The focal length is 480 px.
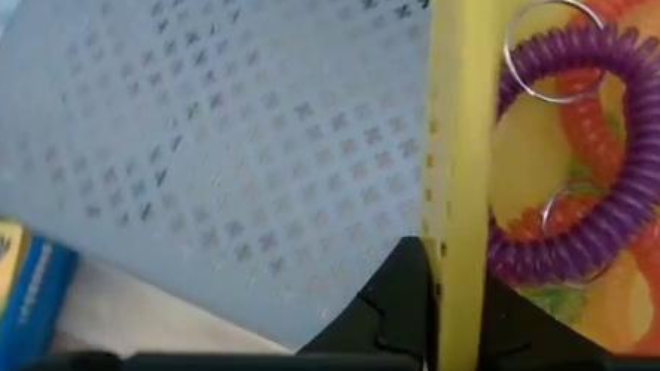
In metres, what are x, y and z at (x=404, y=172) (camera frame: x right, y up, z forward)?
(0.030, 0.005, 0.191)

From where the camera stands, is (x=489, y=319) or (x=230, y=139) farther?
(x=230, y=139)

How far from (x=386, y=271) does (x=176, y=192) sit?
150 millimetres

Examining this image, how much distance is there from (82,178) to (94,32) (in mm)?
71

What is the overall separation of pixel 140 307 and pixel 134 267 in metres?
0.183

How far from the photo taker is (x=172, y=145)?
0.714 ft

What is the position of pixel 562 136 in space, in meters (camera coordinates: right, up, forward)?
(0.066, 0.014, 0.130)

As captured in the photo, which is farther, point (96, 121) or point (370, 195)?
point (96, 121)

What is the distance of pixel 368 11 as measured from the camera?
20.6 centimetres

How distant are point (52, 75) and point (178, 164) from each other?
0.082 m

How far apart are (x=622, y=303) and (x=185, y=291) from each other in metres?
0.160

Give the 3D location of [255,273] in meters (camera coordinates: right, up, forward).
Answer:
(-0.029, -0.035, 0.199)

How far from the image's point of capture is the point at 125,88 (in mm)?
228

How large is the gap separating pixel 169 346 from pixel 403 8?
0.292 metres

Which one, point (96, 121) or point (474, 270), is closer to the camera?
point (474, 270)

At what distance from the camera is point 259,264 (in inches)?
7.82

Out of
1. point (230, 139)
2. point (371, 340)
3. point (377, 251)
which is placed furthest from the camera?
point (230, 139)

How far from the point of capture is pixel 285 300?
19.4 cm

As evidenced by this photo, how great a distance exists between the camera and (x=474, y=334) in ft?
0.205

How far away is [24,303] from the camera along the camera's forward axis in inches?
13.82

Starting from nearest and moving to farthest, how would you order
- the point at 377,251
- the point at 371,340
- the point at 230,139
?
the point at 371,340
the point at 377,251
the point at 230,139

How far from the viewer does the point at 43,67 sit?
24.1cm

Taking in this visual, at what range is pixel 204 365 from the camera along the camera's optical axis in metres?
0.035
